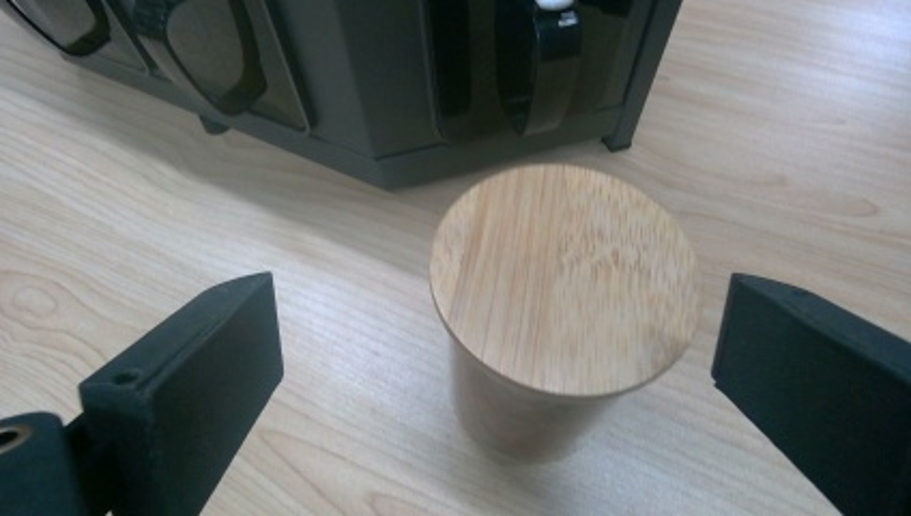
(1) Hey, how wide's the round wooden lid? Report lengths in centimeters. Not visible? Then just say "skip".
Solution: 5.8 cm
